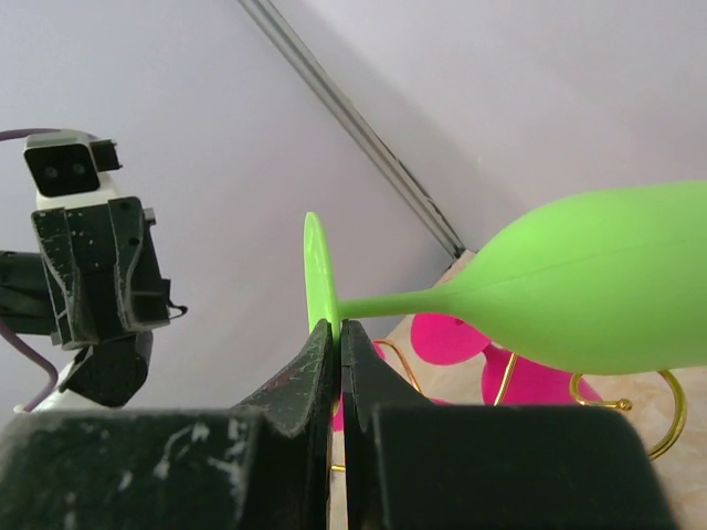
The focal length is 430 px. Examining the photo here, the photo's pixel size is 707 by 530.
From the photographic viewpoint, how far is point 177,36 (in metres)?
0.648

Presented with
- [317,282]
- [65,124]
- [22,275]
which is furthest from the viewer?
[65,124]

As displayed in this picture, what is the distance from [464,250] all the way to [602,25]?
0.645 meters

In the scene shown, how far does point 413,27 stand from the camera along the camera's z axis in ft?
1.511

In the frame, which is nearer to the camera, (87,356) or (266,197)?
(87,356)

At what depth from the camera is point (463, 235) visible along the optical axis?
2.924 feet

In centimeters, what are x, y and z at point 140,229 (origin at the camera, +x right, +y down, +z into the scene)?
(-15.7, -2.9, 31.8)

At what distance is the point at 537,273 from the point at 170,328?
74.7cm

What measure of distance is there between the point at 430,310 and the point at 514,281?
0.033 m

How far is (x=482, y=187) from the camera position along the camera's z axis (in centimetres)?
65.3

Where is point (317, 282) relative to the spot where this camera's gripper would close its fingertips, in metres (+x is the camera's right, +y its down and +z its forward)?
(-0.010, -0.015, 0.016)

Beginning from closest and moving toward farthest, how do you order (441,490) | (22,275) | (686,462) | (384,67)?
(441,490) → (22,275) → (686,462) → (384,67)

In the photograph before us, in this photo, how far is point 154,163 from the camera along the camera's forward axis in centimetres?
68.8

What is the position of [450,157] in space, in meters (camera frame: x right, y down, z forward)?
(0.146, -0.168, 0.651)

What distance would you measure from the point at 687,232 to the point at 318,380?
136 mm

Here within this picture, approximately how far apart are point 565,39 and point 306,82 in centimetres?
48.9

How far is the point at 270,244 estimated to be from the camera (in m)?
0.801

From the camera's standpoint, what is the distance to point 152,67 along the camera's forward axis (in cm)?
64.8

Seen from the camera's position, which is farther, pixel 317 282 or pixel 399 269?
pixel 399 269

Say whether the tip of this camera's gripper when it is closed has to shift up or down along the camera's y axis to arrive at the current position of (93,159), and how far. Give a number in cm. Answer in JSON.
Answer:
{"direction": "up", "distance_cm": 10.3}

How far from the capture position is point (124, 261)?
0.979 ft

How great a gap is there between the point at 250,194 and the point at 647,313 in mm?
693

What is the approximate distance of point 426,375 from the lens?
745mm

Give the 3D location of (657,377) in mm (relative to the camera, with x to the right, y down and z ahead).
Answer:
(361, 129, 508)

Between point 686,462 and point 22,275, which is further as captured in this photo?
point 686,462

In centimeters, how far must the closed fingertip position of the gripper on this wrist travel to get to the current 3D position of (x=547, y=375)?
22.2

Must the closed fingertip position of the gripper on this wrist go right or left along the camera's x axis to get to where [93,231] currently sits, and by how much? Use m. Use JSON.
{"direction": "left", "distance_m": 0.185}
